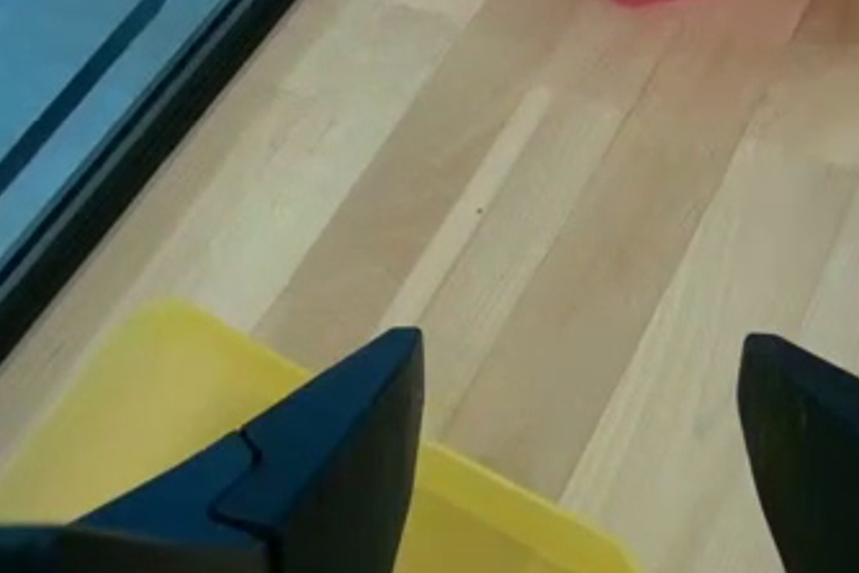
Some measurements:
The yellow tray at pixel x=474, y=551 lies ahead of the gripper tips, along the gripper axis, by 12.0 centimeters.
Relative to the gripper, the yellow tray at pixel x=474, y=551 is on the left.
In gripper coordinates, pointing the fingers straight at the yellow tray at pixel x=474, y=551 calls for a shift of 1.9 centimeters to the left and 13.7 centimeters down.
